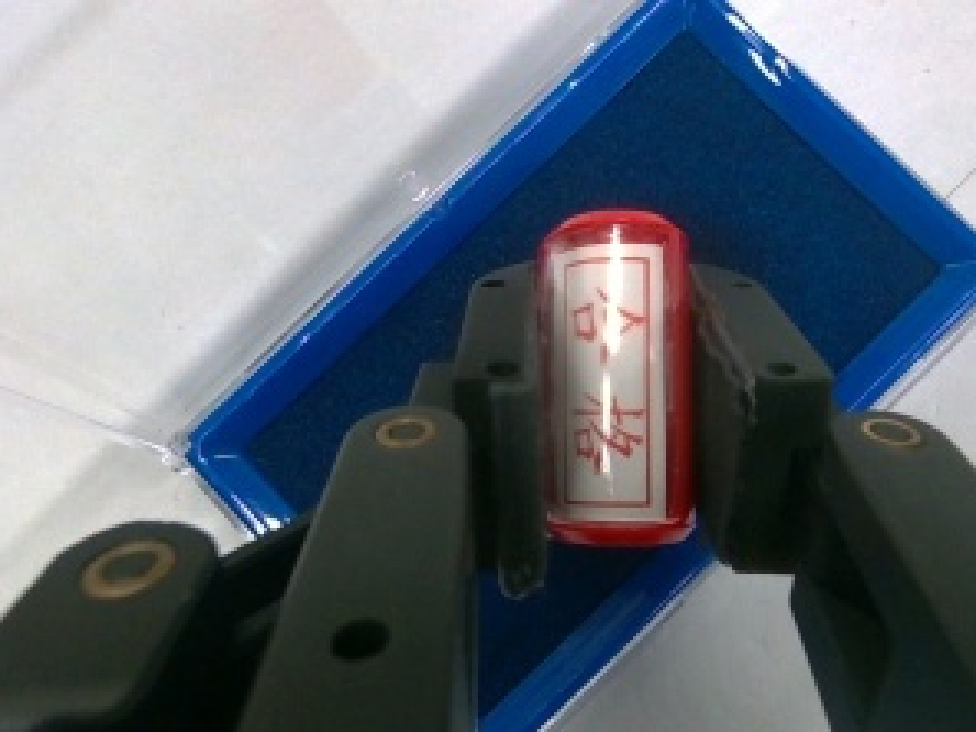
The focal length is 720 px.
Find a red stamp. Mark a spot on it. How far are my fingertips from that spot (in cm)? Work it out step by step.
Where the fingertips would meet: at (592, 365), depth ≈ 10.8 cm
Red stamp: at (611, 377), depth ≈ 10.1 cm
Forward = object depth − fingertip depth = 10.1 − 10.8 = -0.7 cm
Right of the fingertips ≈ 0.2 cm
Down from the fingertips ≈ 0.2 cm
Straight-line distance = √(forward² + right² + down²) = √((-0.7)² + 0.2² + 0.2²) = 0.8 cm
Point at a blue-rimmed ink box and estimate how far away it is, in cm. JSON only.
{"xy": [855, 215], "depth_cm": 13.0}
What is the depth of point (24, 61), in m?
0.16
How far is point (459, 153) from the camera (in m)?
0.15
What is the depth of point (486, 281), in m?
0.11
